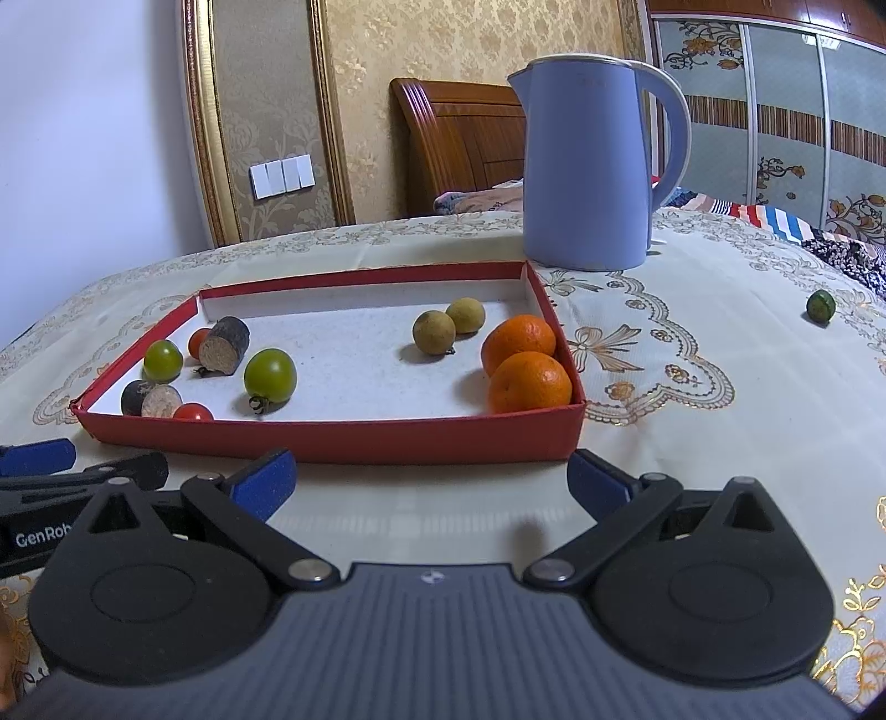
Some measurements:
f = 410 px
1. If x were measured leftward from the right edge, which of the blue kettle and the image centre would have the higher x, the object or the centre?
the centre
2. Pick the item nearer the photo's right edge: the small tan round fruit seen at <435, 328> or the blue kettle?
the blue kettle
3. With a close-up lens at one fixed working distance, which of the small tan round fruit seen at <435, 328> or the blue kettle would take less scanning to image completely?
the small tan round fruit
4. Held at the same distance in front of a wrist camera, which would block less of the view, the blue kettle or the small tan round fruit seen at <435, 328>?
the small tan round fruit
